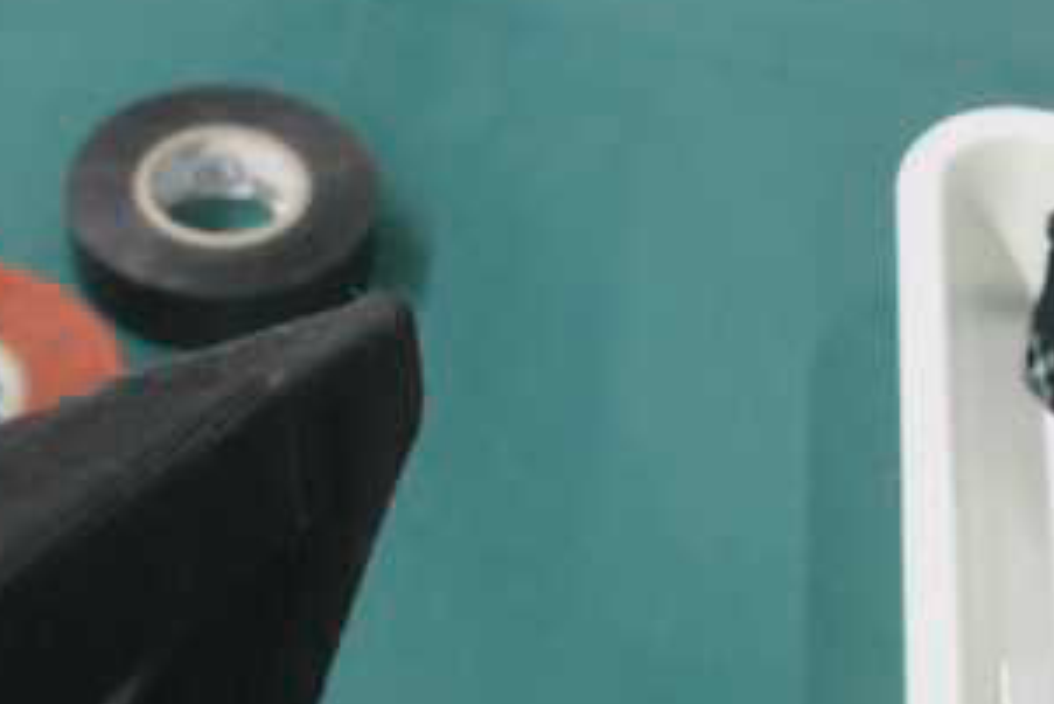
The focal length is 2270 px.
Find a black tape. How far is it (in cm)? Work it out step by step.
Pixel: (180, 281)
Edge pixels: (68, 217), (376, 217)
Size in the image = 376 - 68 = 308 px
Physical size ≈ 6.2 cm
Depth = focal length * physical size / size in the image = 2270 * 6.2 / 308 = 45.7 cm
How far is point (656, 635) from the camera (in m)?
0.44
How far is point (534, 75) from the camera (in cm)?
54.2
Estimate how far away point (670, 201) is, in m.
0.52
